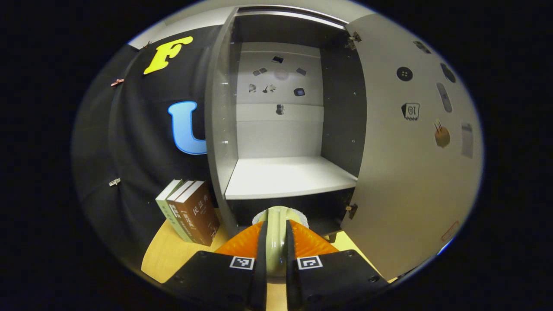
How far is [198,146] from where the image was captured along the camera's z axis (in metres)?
0.612

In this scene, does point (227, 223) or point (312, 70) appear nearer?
point (227, 223)

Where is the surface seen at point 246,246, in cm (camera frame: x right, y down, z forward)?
(-2.1, 7.4, 7.9)

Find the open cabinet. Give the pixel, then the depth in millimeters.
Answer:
[285, 177], 381 millimeters

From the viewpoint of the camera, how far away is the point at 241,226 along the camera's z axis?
399 mm

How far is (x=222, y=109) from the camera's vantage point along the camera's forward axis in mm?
291

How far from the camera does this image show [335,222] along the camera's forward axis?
40.8 cm

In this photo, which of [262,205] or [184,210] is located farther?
[262,205]

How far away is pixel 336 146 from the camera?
472 millimetres

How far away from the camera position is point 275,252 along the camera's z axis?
0.263 feet

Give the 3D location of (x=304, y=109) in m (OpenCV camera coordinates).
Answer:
(0.121, -0.226, 0.533)

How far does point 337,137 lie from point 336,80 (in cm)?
24.7

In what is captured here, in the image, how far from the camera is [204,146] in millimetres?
619

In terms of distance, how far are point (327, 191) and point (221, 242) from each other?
485 mm

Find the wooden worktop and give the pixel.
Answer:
(173,255)

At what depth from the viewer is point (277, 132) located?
1.787 feet

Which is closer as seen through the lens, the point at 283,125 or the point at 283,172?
the point at 283,172

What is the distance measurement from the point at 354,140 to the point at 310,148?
239 millimetres

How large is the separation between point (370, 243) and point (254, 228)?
34.4 centimetres
